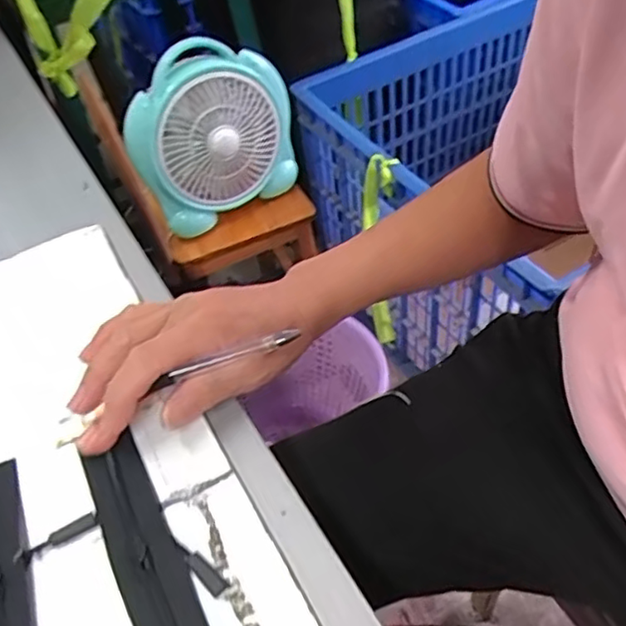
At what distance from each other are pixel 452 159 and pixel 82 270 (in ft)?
3.389

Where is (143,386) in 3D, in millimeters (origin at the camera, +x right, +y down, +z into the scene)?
(-90, 39, 335)

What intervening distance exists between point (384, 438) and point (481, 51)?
100.0cm

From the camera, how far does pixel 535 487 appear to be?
0.466 metres

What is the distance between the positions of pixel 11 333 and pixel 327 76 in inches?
29.75

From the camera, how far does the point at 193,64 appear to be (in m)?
0.820

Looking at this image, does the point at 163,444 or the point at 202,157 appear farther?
the point at 202,157

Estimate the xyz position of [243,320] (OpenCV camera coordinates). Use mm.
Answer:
(-40, 5, 364)

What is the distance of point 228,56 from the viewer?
84.4cm

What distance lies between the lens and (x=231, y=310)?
1.201 ft

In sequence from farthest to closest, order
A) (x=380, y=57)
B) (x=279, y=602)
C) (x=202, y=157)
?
(x=380, y=57)
(x=202, y=157)
(x=279, y=602)

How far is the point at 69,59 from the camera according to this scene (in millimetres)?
850

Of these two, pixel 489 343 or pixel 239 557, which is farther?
pixel 489 343

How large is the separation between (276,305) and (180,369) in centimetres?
7.1

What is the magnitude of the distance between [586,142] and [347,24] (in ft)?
3.323

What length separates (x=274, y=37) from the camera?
3.946 ft

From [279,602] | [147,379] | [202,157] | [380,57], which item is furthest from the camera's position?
[380,57]

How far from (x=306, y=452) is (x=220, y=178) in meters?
0.528

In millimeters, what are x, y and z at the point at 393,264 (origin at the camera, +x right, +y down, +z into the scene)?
(54, -33, 422)

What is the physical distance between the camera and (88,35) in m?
0.837

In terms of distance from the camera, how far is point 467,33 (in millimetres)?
1180

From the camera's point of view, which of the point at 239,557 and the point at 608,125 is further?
the point at 239,557

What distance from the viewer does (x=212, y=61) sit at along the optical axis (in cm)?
83.3
